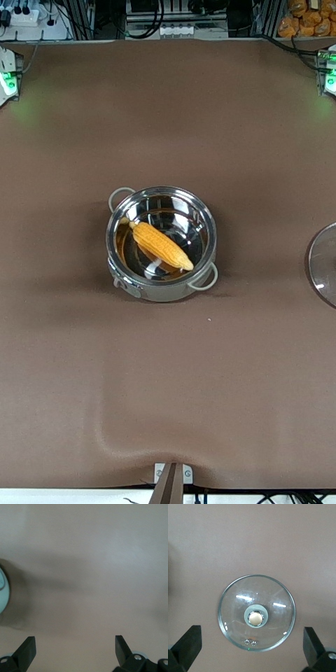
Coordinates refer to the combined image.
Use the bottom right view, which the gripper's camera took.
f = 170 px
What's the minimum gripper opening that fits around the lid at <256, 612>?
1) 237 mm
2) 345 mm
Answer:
1
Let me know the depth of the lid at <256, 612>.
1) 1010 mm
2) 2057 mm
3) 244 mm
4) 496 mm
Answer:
4
